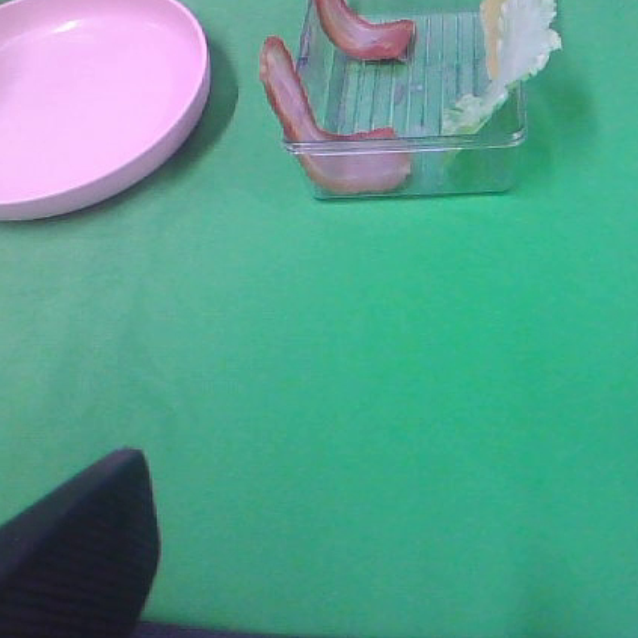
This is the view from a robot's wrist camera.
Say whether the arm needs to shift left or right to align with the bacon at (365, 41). left
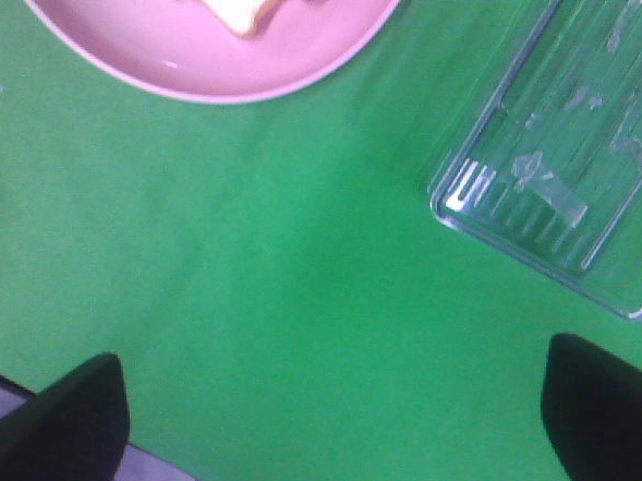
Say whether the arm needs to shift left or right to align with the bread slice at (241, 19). left
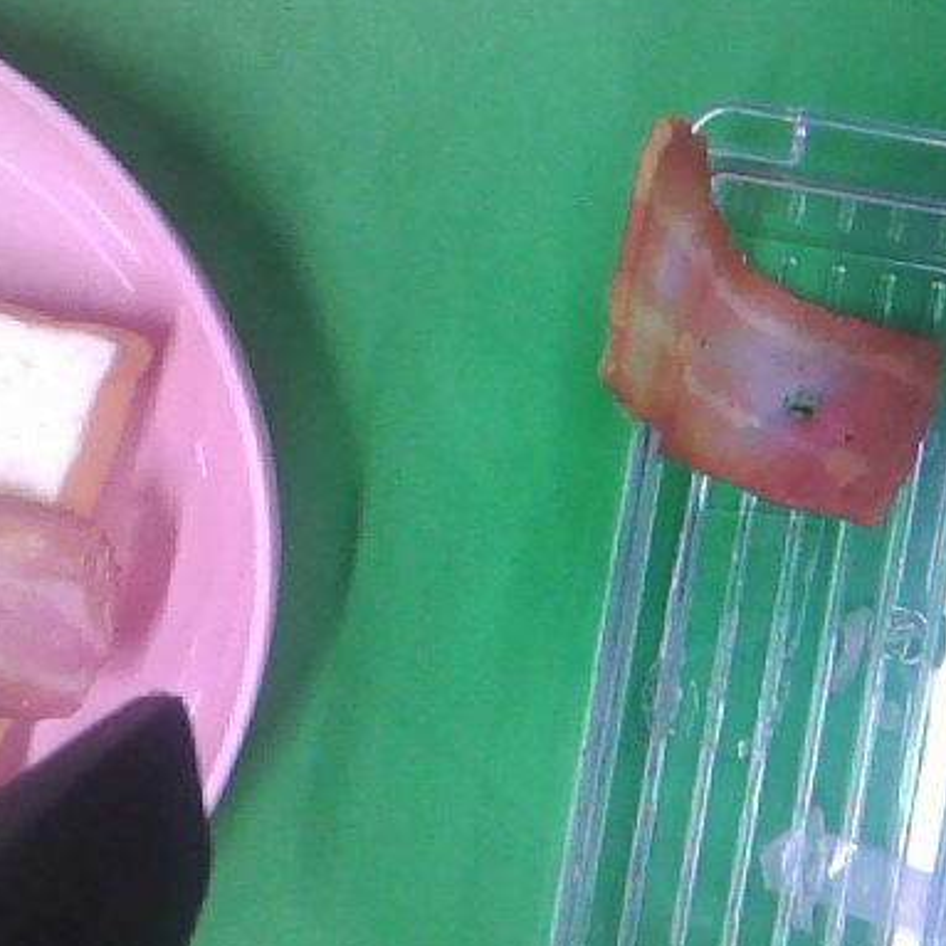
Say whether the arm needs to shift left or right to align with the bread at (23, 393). left
